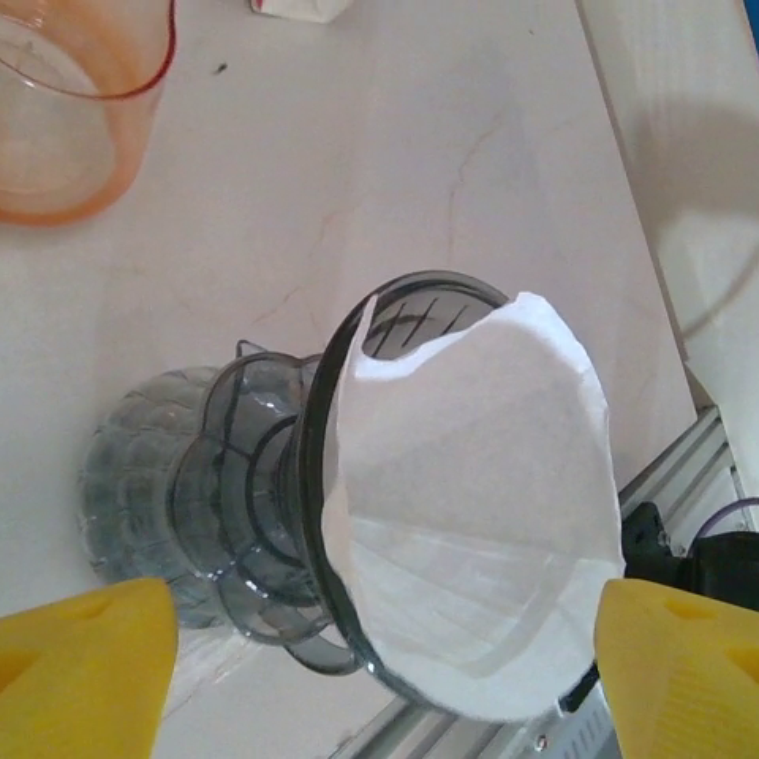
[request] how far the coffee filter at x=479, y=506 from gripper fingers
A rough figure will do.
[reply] 3 in
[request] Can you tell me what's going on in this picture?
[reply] A pour-over coffee dripper lined with a white paper filter sits on a clear, textured container on a pale tabletop, with an orange-tinted glass nearby and two yellow gripper fingers at the lower edges.
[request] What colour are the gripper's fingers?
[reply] Yellow
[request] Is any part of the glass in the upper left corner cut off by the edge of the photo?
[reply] Yes, its left side is.
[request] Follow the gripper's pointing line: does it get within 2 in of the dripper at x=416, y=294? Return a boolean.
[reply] True
